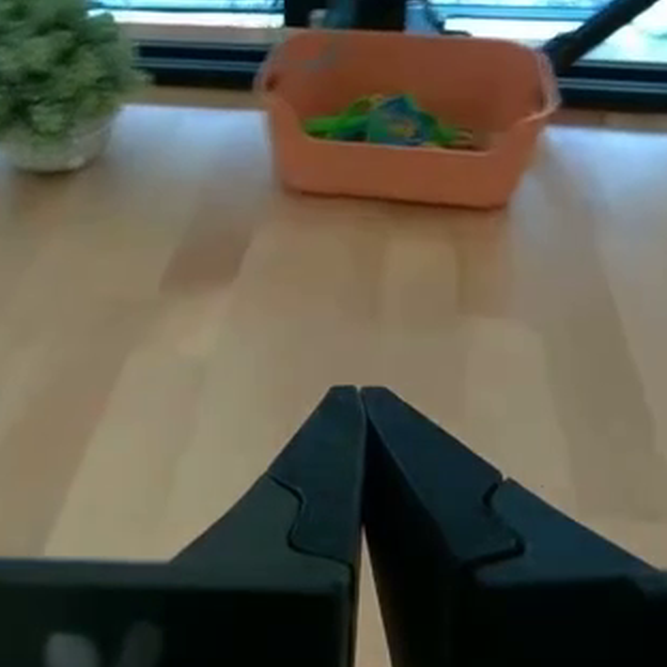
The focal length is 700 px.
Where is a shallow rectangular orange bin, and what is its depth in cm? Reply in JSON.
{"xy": [477, 80], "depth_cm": 56.0}
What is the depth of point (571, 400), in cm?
36.4
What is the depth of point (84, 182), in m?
0.541
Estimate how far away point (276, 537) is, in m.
0.061
